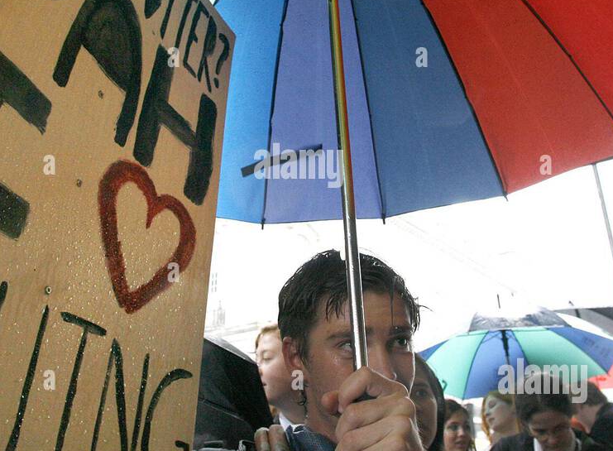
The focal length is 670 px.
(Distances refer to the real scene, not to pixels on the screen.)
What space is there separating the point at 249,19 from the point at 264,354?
125 centimetres

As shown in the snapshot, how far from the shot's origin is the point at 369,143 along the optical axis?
2.54 metres

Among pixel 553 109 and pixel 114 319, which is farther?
pixel 553 109

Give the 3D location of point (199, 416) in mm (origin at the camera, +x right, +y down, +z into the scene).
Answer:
(-250, 446, 1582)

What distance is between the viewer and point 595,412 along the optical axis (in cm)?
505

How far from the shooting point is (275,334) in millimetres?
2627

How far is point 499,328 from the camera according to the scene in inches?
221

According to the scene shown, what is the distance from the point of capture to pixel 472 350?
6443 millimetres

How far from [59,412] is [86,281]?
190mm

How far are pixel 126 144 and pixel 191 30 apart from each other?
14.6 inches

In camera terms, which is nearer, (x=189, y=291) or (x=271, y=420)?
(x=189, y=291)

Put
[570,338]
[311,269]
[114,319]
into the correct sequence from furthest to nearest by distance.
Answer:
[570,338]
[311,269]
[114,319]

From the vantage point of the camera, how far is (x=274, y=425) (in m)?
1.42

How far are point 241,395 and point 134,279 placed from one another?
681mm

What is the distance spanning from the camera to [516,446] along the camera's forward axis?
4.59 meters

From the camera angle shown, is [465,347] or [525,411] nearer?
[525,411]

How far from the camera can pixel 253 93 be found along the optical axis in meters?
2.47

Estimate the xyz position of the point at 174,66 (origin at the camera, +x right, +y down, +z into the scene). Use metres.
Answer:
(-0.26, -0.31, 1.31)

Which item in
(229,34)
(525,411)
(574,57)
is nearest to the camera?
(229,34)

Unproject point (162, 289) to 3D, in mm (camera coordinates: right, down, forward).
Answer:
(-253, 111, 1179)

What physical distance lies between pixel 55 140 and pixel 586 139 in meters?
1.93

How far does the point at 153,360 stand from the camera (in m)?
1.13

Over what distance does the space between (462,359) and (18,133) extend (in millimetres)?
5987
